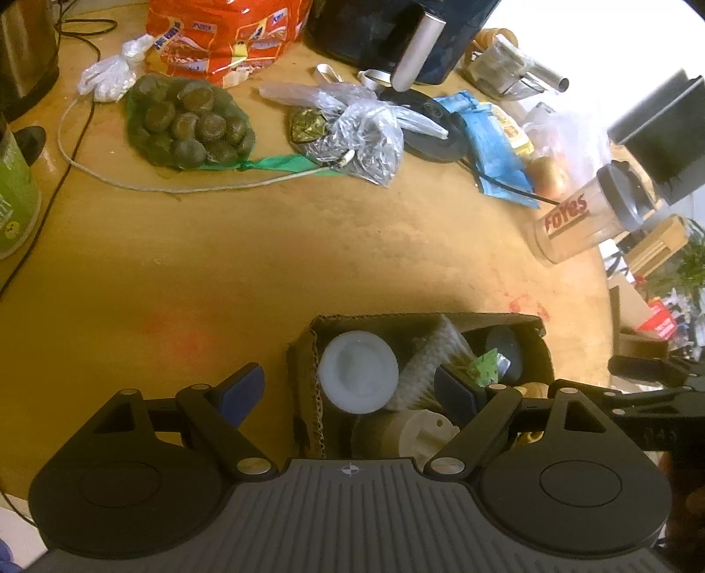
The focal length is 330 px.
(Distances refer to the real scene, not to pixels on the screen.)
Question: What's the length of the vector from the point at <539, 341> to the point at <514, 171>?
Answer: 28.9 centimeters

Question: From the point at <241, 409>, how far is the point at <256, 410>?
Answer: 14.1 centimeters

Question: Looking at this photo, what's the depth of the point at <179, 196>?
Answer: 26.9 centimeters

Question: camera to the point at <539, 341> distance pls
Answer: 27.7 centimeters

